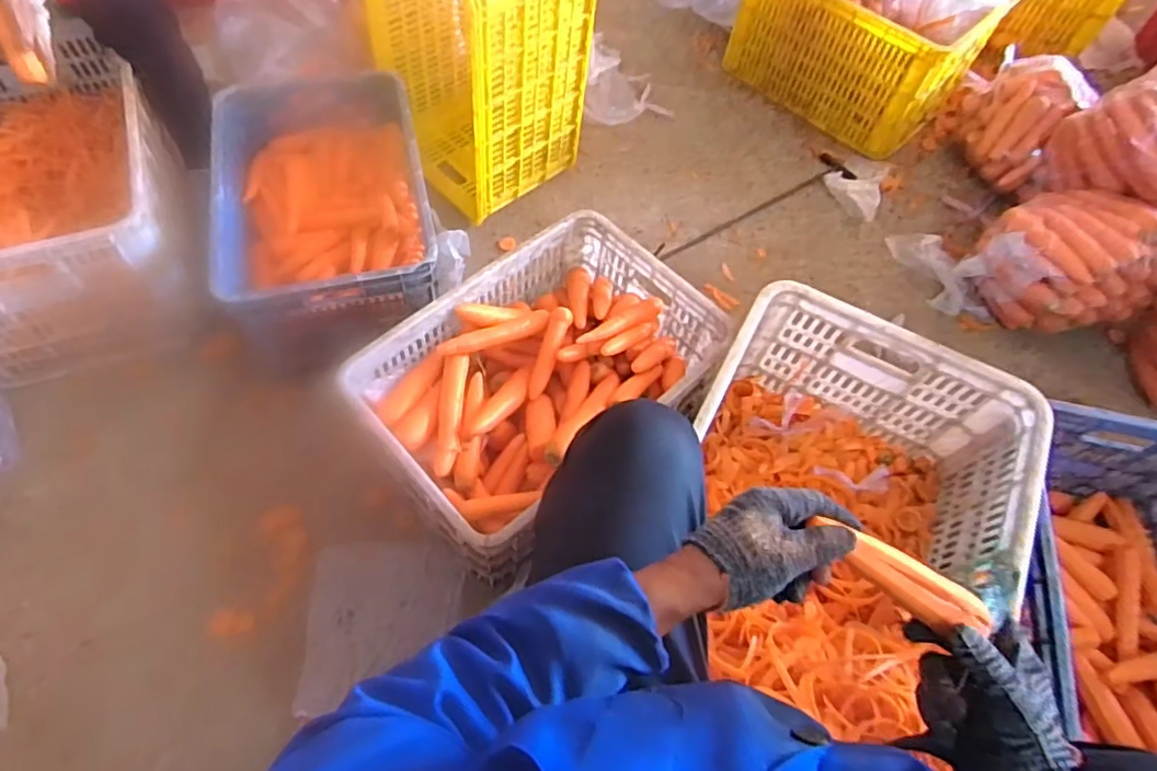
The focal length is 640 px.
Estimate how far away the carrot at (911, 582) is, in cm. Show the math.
Edges: (849, 552), (990, 634)
Real span: about 12.8 cm
Apparent span = sqrt((990 - 849)^2 + (634 - 552)^2) = 163 px
Depth = focal length * real span / apparent span = 640 * 12.8 / 163 = 50.3 cm
